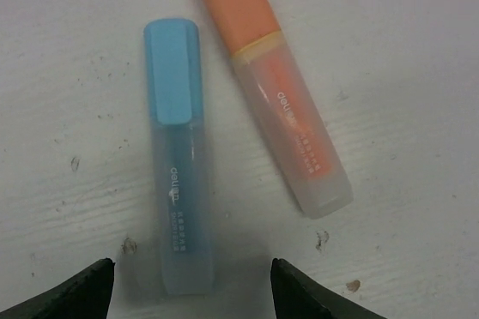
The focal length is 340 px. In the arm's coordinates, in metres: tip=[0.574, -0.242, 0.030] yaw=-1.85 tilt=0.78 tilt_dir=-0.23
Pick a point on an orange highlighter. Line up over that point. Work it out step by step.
Orange highlighter: pixel (264, 63)
Where the gripper would land: (197, 263)
Gap right in the image ≈ 0.027 m
Gap up in the image ≈ 0.084 m
Image right, in the arm's axes = (cos(yaw), sin(yaw)) = (cos(-1.85), sin(-1.85)) = (-0.276, -0.961)
Image up, in the arm's axes = (-sin(yaw), cos(yaw)) = (0.961, -0.276)
Move = gap right × image right + gap up × image up = 0.027 × (-0.276, -0.961) + 0.084 × (0.961, -0.276) = (0.073, -0.049) m
Target = tip + move = (0.574, -0.242) + (0.073, -0.049) = (0.647, -0.291) m
Distance to move = √(0.073² + (-0.049)²) = 0.088 m
Lined up already (within 0.02 m)? 0.088 ≥ 0.02, so no
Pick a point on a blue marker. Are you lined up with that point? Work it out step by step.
Blue marker: pixel (172, 56)
Where the gripper would land: (197, 263)
Gap right in the image ≈ -0.010 m
Gap up in the image ≈ 0.086 m
Image right, in the arm's axes = (cos(yaw), sin(yaw)) = (cos(-1.85), sin(-1.85)) = (-0.276, -0.961)
Image up, in the arm's axes = (-sin(yaw), cos(yaw)) = (0.961, -0.276)
Move = gap right × image right + gap up × image up = -0.010 × (-0.276, -0.961) + 0.086 × (0.961, -0.276) = (0.085, -0.014) m
Target = tip + move = (0.574, -0.242) + (0.085, -0.014) = (0.659, -0.256) m
Distance to move = √(0.085² + (-0.014)²) = 0.086 m
Lined up (within 0.02 m)? 0.086 ≥ 0.02, so no
